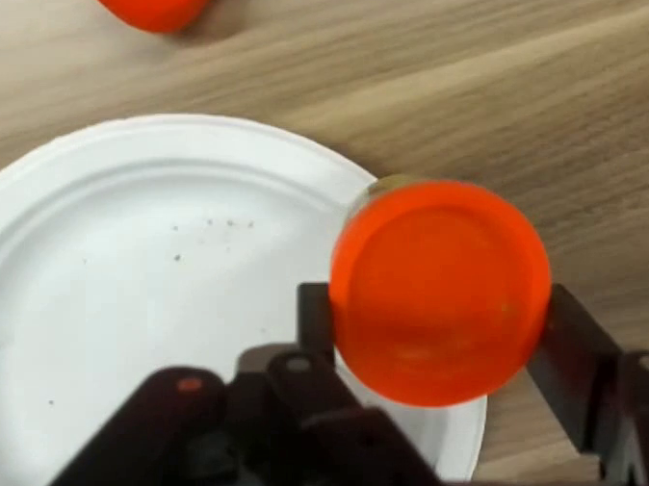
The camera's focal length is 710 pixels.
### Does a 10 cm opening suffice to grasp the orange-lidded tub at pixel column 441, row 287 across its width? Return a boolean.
True

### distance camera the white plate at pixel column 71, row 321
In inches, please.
Looks like 10.8 in.

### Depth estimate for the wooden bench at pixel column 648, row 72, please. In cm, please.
It's 25.3 cm away.

